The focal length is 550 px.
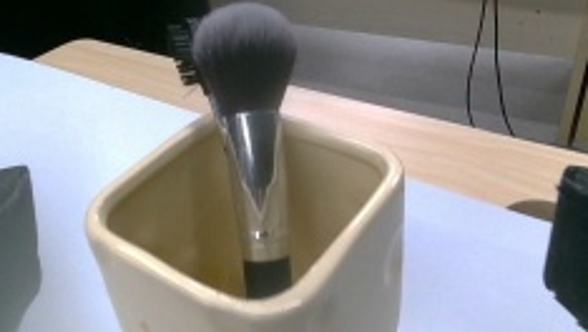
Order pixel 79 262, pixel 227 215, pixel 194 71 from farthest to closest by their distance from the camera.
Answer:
pixel 79 262, pixel 227 215, pixel 194 71

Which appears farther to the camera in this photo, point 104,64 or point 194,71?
point 104,64

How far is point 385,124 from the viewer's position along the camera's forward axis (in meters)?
0.425

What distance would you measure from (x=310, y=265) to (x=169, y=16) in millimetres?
1226

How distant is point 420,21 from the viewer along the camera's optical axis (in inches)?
56.78

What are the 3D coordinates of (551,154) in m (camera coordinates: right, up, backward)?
(0.170, 0.008, -0.380)

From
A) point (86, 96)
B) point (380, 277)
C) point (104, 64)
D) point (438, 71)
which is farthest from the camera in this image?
point (438, 71)

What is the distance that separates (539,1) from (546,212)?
43.31 inches

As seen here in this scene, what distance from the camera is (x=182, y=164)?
0.638ft

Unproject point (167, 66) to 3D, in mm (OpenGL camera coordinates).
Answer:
(-129, 101, -541)

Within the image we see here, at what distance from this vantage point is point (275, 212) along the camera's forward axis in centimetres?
18.4

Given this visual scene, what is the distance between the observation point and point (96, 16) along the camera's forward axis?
1.318 meters

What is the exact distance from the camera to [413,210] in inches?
12.44

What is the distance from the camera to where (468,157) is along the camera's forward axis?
1.261 feet

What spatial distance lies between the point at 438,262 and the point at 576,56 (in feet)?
4.002

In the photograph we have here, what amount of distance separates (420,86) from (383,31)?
0.192 meters

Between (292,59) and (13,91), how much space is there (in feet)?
1.297

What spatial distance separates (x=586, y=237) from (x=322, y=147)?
0.113 m

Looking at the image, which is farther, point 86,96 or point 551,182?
point 86,96

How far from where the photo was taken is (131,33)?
4.446 ft

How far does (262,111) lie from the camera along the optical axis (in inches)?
7.23

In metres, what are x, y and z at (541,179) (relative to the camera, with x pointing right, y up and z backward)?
(0.155, -0.008, -0.359)

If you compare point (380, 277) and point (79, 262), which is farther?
point (79, 262)
